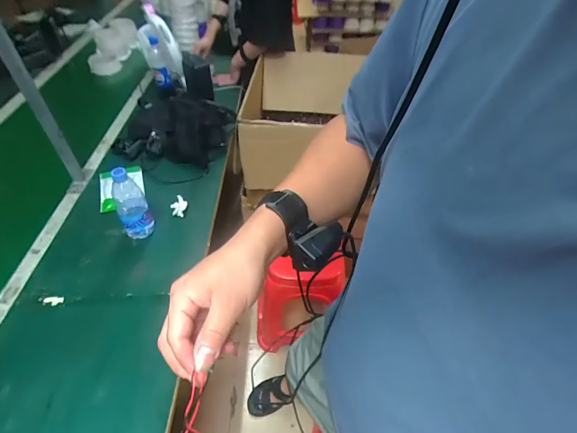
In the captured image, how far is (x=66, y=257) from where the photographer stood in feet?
2.871

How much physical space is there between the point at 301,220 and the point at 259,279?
3.34 inches

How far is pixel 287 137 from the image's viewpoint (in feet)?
3.406

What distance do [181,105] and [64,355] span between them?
0.817 m

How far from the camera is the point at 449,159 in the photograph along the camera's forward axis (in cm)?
23.1

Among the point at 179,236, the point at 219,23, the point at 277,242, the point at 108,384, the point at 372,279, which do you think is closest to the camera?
the point at 372,279

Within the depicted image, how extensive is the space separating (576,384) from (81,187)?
1167mm

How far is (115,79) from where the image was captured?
5.548 feet

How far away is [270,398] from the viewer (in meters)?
1.294

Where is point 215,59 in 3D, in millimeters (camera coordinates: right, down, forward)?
(-421, -907, 2021)

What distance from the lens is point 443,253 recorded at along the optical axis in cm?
23.9

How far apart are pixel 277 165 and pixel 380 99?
812 millimetres

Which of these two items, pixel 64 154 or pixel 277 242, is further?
pixel 64 154

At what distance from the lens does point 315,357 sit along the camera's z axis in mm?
639

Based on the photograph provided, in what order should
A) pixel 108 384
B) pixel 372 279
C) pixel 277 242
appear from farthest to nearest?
pixel 108 384, pixel 277 242, pixel 372 279

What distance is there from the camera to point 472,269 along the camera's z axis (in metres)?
0.221

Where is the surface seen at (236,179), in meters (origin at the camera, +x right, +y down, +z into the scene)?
(-0.202, -0.144, 1.364)

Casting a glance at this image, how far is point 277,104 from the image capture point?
1.560 meters

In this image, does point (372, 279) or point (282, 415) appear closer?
point (372, 279)

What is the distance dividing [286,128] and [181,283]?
772 millimetres

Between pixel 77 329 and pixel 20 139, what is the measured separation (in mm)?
613

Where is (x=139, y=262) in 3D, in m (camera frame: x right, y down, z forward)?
(-0.380, 0.117, 0.892)

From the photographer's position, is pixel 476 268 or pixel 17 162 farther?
pixel 17 162
